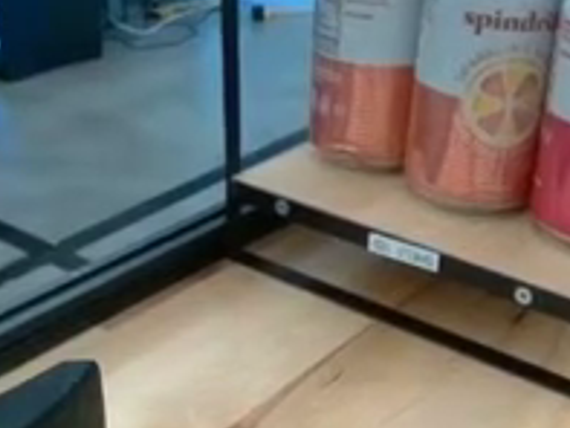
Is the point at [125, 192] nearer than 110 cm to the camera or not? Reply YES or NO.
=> NO
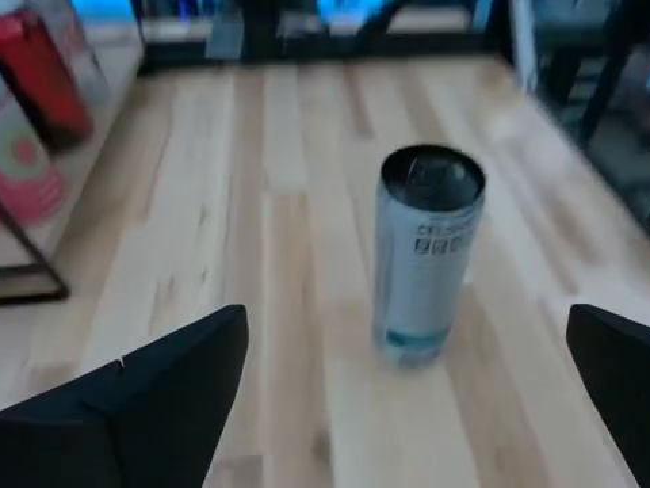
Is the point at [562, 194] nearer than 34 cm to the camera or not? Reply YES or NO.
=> NO
